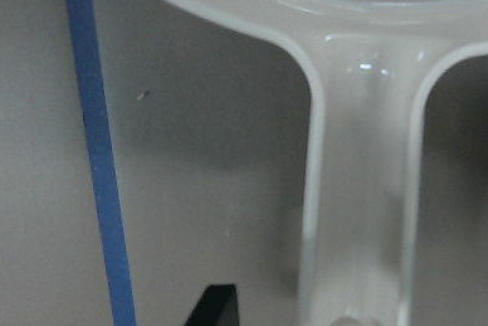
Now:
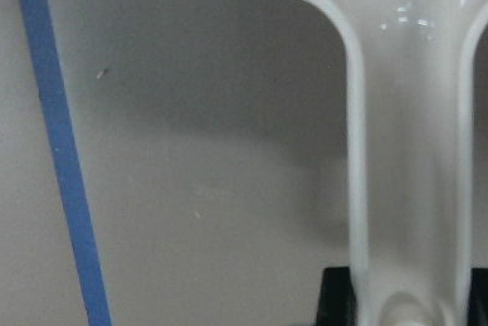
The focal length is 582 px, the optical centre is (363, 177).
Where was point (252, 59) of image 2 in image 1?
[283, 82]
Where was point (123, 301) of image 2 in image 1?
[152, 320]
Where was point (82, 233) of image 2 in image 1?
[115, 251]
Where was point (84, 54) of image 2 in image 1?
[127, 78]
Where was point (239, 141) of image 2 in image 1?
[269, 160]
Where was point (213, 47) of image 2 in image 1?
[247, 71]
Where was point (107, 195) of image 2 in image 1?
[141, 214]
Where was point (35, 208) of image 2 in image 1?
[72, 226]
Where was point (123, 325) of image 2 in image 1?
out of view
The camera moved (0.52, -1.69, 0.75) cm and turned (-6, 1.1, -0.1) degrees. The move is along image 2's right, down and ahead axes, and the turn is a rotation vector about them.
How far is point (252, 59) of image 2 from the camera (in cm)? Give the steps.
Same point in image 1: (283, 82)
Lens distortion: small
Corrected for the turn = (283, 82) rotated by (6, -1.1, 0.1) degrees = (270, 18)
Shift in y = 18 - 59 = -41 px
Pixels from centre = 18 - 177 = -159 px
Depth = (focal length * move down - pixels from centre * move ahead) / shift = (582 * (-1.69) - (-159) * 0.75) / (-41) = (-983.58 - (-119.25)) / (-41) = -864.33 / (-41) = 21.1 cm
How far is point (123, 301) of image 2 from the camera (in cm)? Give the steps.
Same point in image 1: (152, 320)
Lens distortion: small
Corrected for the turn = (152, 320) rotated by (6, -1.1, 0.1) degrees = (143, 257)
Shift in y = 257 - 301 = -44 px
Pixels from centre = 257 - 177 = 80 px
Depth = (focal length * move down - pixels from centre * move ahead) / shift = (582 * (-1.69) - 80 * 0.75) / (-44) = (-983.58 - 60) / (-44) = -1043.58 / (-44) = 23.7 cm
